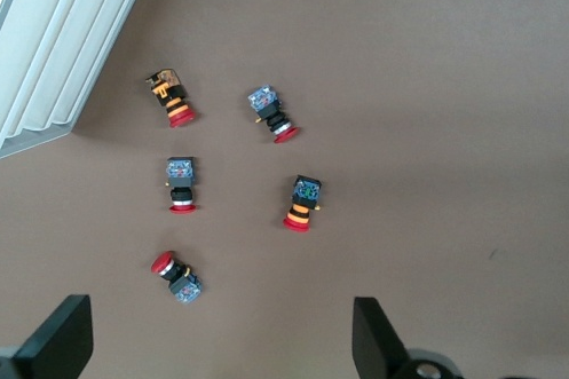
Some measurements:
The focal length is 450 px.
### L/R offset to the white tray at pixel <40, 36> from the tips?
(a) right: 18.0 cm (b) left: 18.0 cm
b

### Teleop check — nudging the hand 50 cm forward, would it still be short of the white tray at pixel <40, 36>?
(a) No (b) Yes
a

